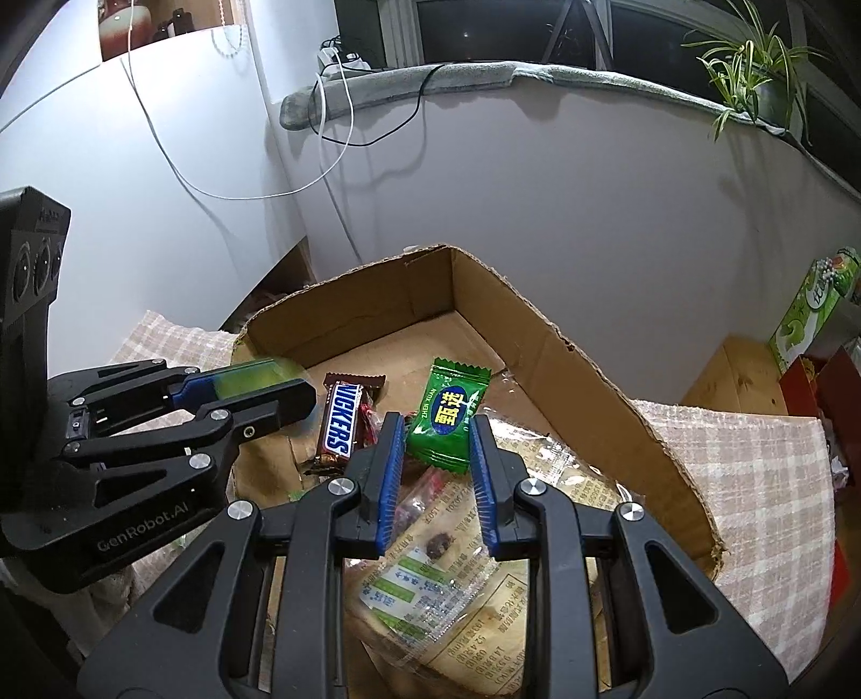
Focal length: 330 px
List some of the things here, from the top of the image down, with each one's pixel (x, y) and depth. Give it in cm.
cardboard box: [392, 317]; 25.3 cm
Snickers bar: [345, 428]; 17.6 cm

